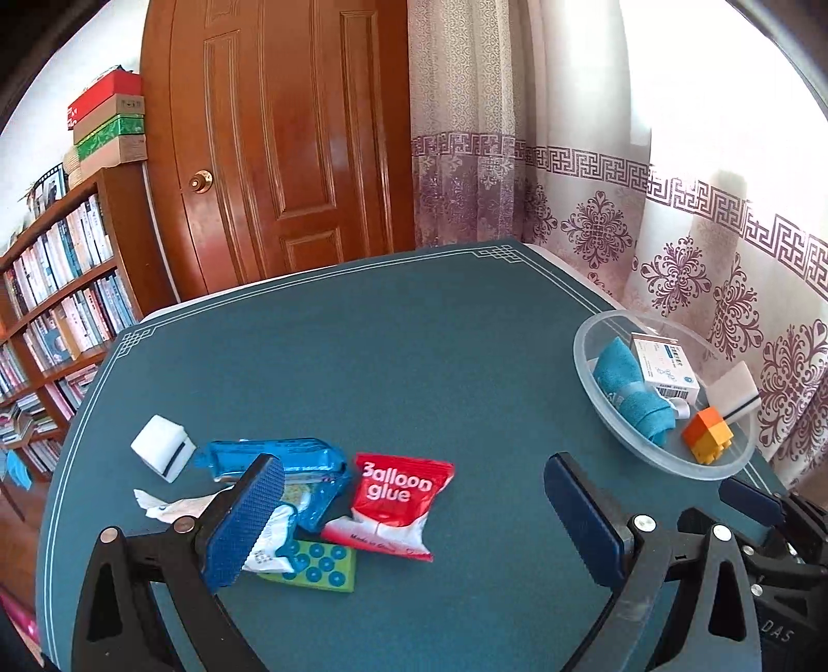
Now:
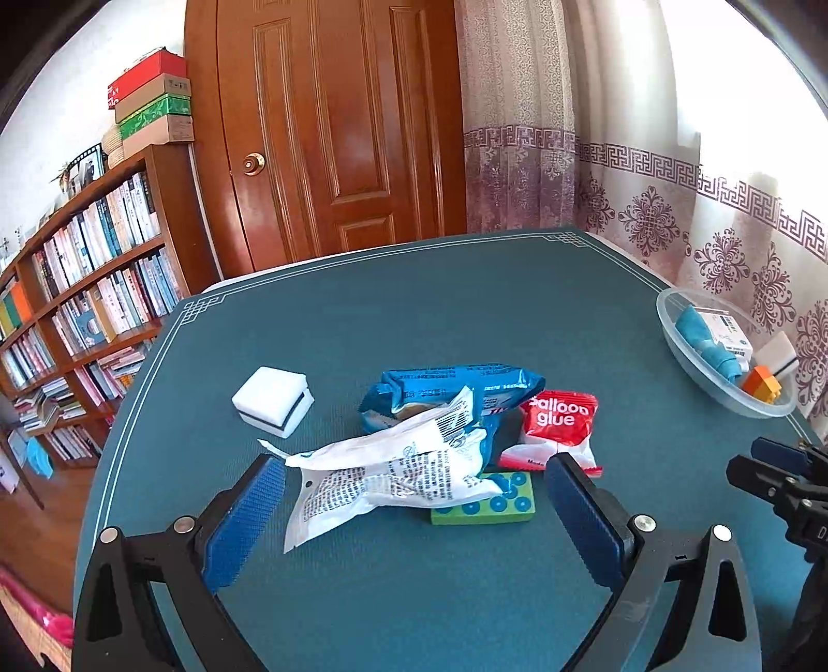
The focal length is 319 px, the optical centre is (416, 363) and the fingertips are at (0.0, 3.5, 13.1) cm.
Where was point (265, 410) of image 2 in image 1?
[151, 458]
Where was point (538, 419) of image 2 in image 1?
[370, 492]
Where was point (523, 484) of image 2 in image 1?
[342, 559]
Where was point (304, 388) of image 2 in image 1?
[184, 438]
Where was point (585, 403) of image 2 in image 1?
[433, 474]
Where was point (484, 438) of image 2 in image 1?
[292, 514]
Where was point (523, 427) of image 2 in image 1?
[354, 498]
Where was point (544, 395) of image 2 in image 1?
[386, 463]
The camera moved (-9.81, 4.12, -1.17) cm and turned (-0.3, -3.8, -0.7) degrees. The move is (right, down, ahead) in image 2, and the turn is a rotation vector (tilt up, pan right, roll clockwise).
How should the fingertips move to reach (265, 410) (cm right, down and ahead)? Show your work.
Same point in image 1: (151, 458)
Lens distortion: too large to triangulate
Estimated depth ≈ 21.6 cm
Right of the camera ≈ -11.2 cm
Down from the camera ≈ 3.5 cm
From the fingertips = (right, down, depth) - fingertips = (-11.2, 3.5, 21.6) - (0.0, 3.5, 13.1) = (-11.2, 0.0, 8.5) cm
Is that point where the fingertips would close? no
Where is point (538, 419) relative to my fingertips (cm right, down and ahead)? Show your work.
Same point in image 1: (370, 492)
Lens distortion: too large to triangulate
Estimated depth ≈ 19.8 cm
Right of the camera ≈ 8.1 cm
Down from the camera ≈ 3.7 cm
From the fingertips = (right, down, depth) - fingertips = (8.1, 3.7, 19.8) - (0.0, 3.5, 13.1) = (8.1, 0.2, 6.7) cm
Is that point where the fingertips would close? no
